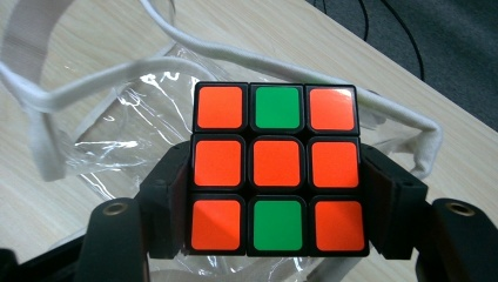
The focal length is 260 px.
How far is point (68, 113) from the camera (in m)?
0.275
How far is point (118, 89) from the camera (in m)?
0.288
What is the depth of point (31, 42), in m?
0.167
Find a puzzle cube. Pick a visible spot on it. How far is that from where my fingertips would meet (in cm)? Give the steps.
Where the fingertips would meet: pixel (268, 155), depth ≈ 11.2 cm
Puzzle cube: pixel (276, 170), depth ≈ 8.1 cm
Forward = object depth − fingertip depth = 8.1 − 11.2 = -3.1 cm
Right of the fingertips ≈ 0.0 cm
Down from the fingertips ≈ 0.3 cm
Distance = √(forward² + right² + down²) = √((-3.1)² + 0.0² + 0.3²) = 3.1 cm
